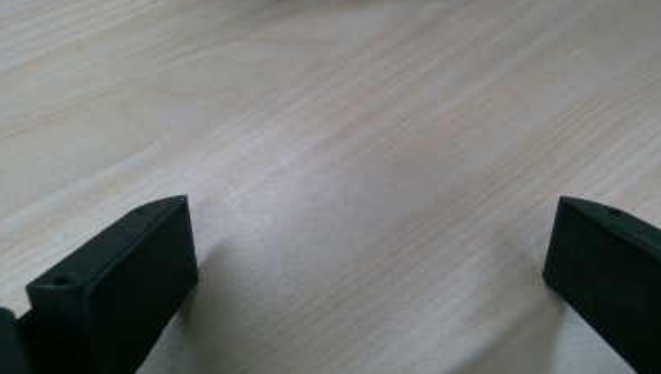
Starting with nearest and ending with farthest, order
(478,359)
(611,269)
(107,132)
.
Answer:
(611,269) → (478,359) → (107,132)

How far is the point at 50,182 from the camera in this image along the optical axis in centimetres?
12.7

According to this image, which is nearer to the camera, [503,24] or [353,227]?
[353,227]

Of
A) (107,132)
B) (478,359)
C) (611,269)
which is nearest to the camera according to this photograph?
(611,269)

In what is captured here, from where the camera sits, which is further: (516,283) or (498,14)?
(498,14)

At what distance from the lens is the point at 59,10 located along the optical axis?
0.565 feet

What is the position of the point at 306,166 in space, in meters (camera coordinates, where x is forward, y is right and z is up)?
(0.130, -0.009, 0.007)

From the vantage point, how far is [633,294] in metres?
0.064

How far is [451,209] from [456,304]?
0.032 m

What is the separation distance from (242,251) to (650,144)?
0.155 meters

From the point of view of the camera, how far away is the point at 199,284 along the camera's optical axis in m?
0.099

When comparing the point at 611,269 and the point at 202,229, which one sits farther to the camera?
the point at 202,229

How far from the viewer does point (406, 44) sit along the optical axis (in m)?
0.160

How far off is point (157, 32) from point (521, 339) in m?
0.185

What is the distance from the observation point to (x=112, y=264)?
0.061 m

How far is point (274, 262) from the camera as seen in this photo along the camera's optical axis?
0.114m

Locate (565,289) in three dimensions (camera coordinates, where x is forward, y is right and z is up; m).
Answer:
(0.082, 0.054, -0.024)

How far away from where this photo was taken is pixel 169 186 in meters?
0.126

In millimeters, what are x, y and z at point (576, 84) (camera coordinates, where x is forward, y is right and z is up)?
(148, 103, 43)

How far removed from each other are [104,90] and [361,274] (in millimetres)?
126

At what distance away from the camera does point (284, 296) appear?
0.358 ft

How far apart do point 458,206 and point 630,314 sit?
0.204 ft

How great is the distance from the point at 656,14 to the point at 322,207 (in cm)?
18.6
